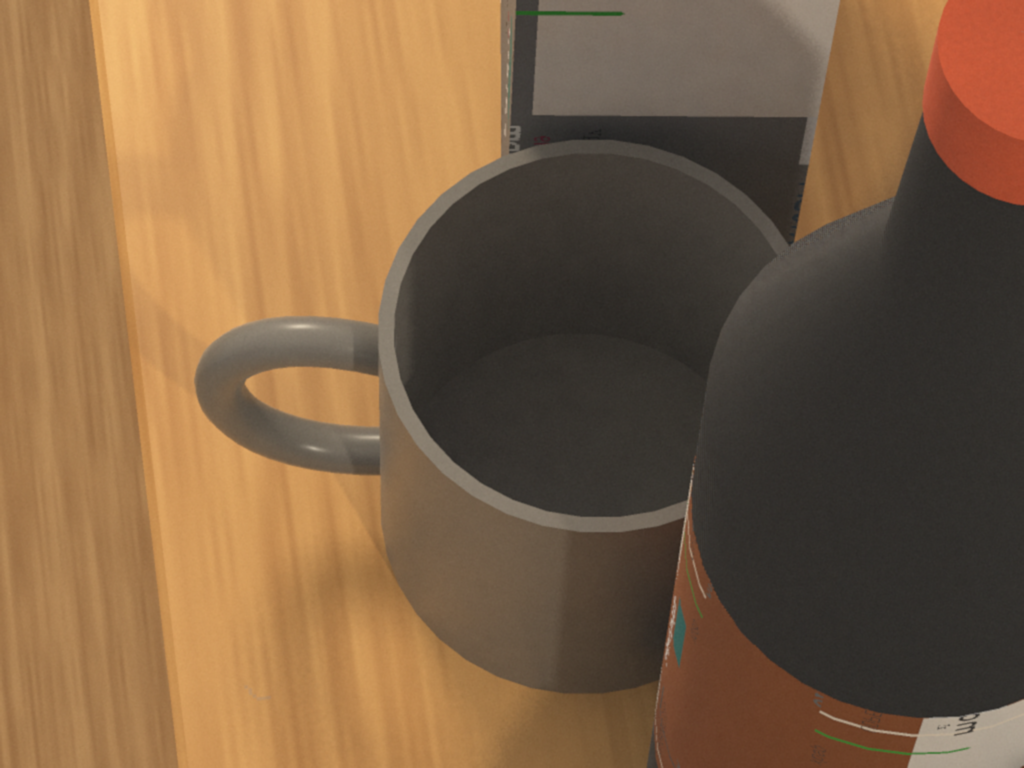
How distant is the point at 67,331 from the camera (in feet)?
5.038

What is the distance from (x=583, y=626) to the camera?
77.5 cm

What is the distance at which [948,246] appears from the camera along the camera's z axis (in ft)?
1.821

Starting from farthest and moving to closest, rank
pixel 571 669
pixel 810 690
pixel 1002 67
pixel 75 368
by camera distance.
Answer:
pixel 75 368
pixel 571 669
pixel 810 690
pixel 1002 67

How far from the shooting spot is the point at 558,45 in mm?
746

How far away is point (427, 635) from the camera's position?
81.3cm

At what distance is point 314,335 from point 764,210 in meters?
0.104

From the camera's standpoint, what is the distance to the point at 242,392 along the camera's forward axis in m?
0.785

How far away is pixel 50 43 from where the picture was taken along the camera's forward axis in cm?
159.0

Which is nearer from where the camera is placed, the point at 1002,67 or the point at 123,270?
the point at 1002,67

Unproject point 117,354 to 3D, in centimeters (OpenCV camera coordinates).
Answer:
(-15.2, -1.1, 153.2)

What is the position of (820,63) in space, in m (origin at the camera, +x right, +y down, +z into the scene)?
(0.058, -0.061, 0.753)

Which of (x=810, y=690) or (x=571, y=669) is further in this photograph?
(x=571, y=669)

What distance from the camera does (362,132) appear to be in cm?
86.3

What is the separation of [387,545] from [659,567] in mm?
81

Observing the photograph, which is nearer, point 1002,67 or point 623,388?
point 1002,67

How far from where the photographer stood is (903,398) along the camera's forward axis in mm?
587

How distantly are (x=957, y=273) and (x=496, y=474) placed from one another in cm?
27.6

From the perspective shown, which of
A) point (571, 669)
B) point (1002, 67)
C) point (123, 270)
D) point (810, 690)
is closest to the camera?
point (1002, 67)

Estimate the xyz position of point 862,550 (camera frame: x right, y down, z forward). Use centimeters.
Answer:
(5.4, 2.5, 60.8)

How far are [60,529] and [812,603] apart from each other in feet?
2.970

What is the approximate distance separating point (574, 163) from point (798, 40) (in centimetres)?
5.4

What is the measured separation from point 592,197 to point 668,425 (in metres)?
0.067
